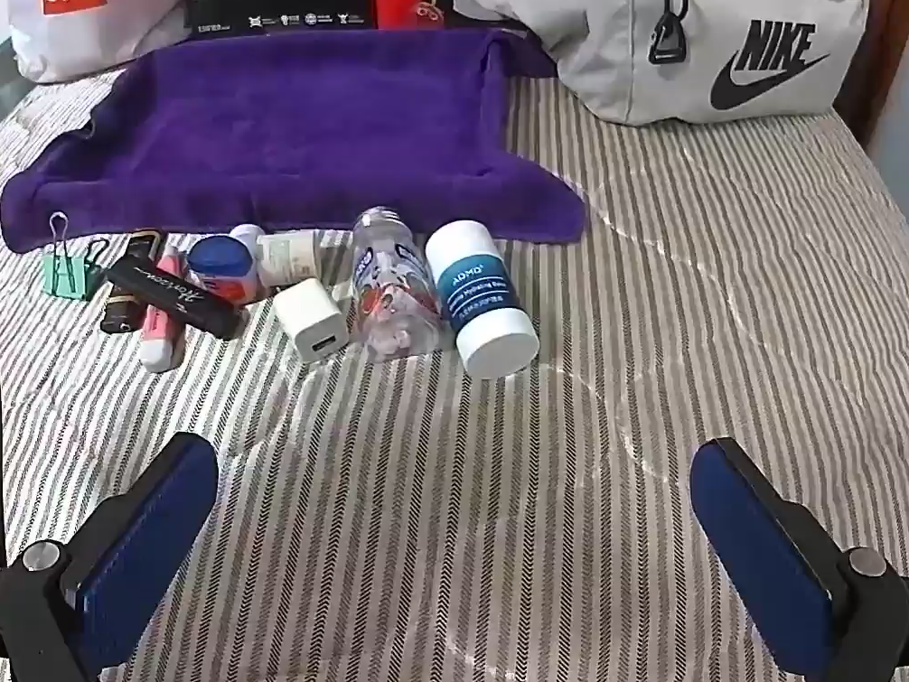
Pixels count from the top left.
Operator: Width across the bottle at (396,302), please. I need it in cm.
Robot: 4
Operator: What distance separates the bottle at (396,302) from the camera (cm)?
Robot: 25
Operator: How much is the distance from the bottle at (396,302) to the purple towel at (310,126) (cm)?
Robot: 21
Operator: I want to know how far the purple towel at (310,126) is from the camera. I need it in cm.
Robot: 39
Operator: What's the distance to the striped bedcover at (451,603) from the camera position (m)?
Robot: 0.19
